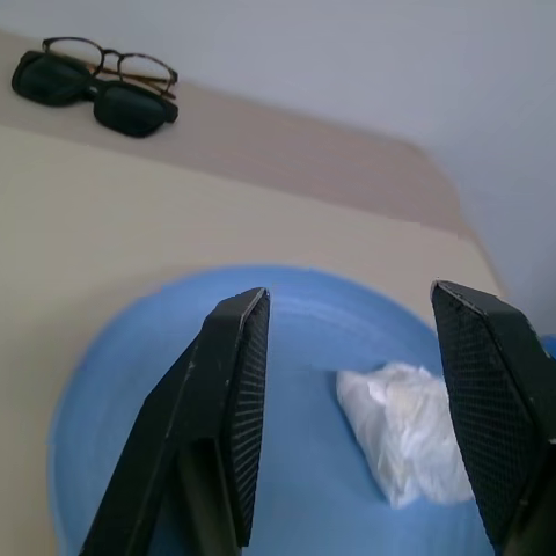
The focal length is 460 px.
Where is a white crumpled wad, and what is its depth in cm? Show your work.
Pixel: (402, 426)
Opposite edges: (384, 365), (418, 498)
Apparent size = √((418 - 384)² + (498 - 365)²) = 137 px
Physical size ≈ 6.6 cm
Distance = focal length × physical size / apparent size = 460 × 6.6 / 137 = 22.2 cm
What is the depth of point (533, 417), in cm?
5.9
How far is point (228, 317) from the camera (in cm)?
7.9
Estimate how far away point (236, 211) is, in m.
0.350
